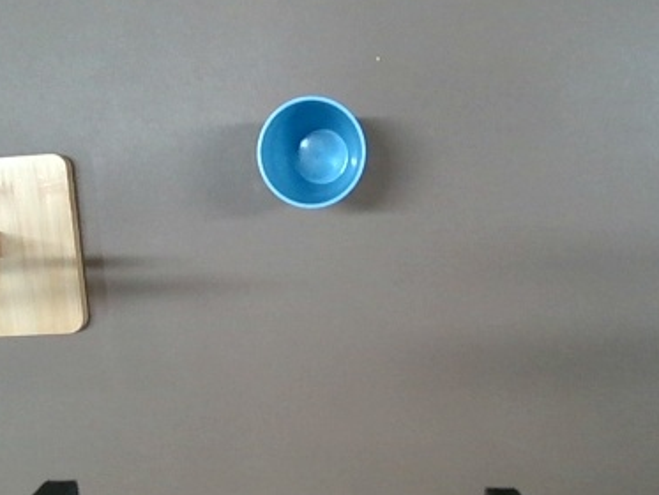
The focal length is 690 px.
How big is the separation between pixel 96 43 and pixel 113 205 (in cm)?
14.0

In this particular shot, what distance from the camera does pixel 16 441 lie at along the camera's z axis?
0.632 meters

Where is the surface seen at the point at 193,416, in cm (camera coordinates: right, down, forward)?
(-12.5, 15.5, 62.2)

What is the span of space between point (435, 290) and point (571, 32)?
24.3 cm

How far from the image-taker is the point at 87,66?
0.592m

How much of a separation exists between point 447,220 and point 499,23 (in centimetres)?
16.8

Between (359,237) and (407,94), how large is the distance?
12.8 centimetres

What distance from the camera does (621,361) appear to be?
599mm

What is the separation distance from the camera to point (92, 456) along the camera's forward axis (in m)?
0.631

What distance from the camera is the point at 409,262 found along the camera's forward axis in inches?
23.56

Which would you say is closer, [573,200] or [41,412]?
[573,200]

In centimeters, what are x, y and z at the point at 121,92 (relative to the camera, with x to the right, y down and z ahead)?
(-18.0, -13.3, 59.3)

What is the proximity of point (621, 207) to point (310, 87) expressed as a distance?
0.932 feet

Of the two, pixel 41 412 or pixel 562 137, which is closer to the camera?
pixel 562 137

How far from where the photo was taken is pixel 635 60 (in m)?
0.571

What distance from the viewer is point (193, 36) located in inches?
23.03

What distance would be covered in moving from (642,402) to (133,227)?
0.477 m

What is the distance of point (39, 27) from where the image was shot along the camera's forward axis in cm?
59.0

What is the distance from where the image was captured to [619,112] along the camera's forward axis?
57.7 centimetres

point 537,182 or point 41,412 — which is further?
point 41,412

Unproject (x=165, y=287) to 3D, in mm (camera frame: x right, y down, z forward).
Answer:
(-147, 36, 610)
